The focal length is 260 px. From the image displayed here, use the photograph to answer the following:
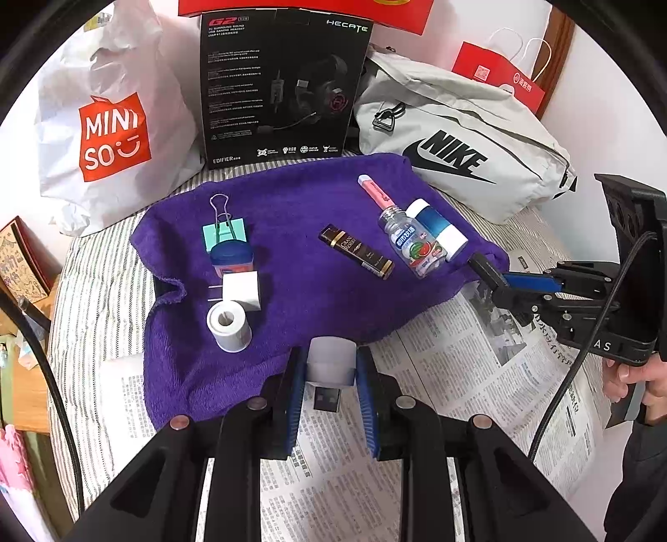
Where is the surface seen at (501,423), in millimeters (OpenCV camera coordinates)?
(164, 128, 179)

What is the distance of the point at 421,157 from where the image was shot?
326 mm

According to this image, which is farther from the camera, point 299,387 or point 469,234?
point 469,234

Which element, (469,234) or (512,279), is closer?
(512,279)

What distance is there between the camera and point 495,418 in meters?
0.184

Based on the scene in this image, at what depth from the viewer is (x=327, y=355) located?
0.109 meters

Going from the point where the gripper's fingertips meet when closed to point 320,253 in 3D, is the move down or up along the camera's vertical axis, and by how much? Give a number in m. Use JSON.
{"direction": "up", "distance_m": 0.071}

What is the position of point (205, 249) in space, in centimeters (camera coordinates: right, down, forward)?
(-12.6, -4.1, 23.4)

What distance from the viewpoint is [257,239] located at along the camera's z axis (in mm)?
250

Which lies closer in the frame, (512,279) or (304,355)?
(304,355)

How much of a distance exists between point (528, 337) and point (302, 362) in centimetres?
28.7

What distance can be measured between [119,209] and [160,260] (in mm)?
140

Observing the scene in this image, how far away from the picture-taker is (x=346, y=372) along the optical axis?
10.9 centimetres

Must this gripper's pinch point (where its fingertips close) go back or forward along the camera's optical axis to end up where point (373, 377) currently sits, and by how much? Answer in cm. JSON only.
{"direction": "back", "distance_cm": 3.6}

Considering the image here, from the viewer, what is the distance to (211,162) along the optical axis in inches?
11.93

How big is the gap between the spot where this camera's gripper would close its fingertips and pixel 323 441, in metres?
0.084

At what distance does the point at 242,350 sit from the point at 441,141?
1.196 ft

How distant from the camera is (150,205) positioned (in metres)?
0.263

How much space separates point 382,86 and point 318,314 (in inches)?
12.64

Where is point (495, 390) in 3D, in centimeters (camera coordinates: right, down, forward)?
(16.4, 10.0, 20.1)

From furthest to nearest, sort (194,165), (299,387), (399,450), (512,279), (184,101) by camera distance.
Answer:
(194,165) → (184,101) → (512,279) → (299,387) → (399,450)

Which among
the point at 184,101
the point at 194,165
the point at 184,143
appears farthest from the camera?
the point at 194,165

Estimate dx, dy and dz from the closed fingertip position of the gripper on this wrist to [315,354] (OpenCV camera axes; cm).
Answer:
(-0.6, -0.6, -2.0)

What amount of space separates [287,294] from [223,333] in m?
0.074

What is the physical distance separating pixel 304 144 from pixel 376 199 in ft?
0.468

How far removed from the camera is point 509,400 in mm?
196

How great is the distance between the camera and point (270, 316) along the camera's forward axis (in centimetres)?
20.8
